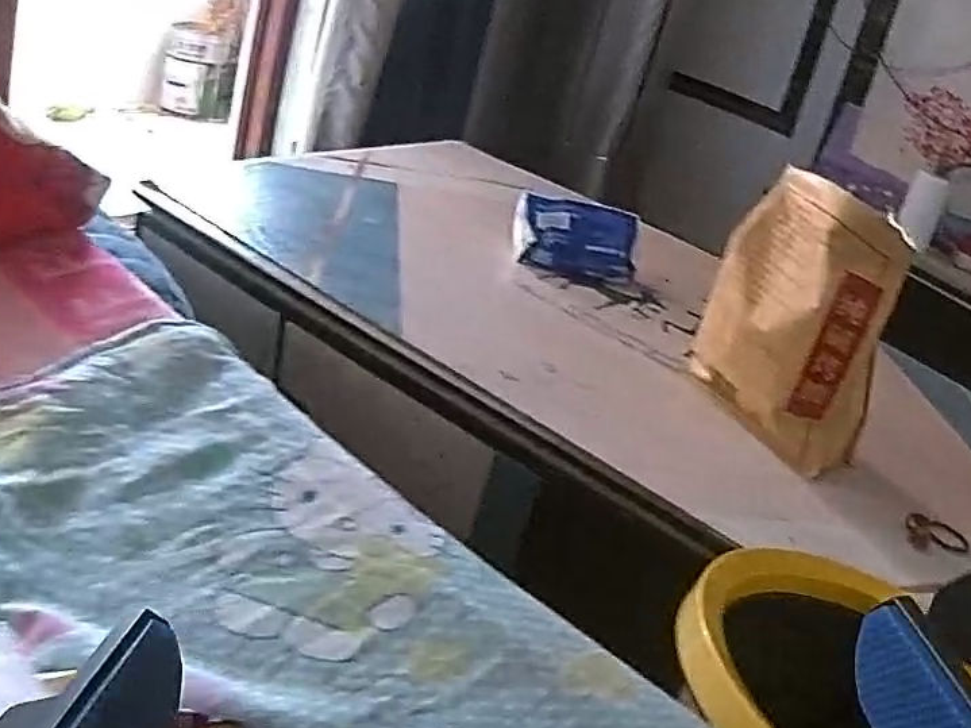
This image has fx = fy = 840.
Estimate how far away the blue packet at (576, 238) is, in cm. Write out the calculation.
Real span ≈ 15.8 cm
Edges: (514, 230), (633, 246)
Span in the image = √((633 - 514)² + (246 - 230)²) = 120 px
Distance = focal length × real span / span in the image = 840 × 15.8 / 120 = 110.6 cm
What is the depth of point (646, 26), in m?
2.052
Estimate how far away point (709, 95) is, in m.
2.330
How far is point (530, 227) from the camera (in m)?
1.045
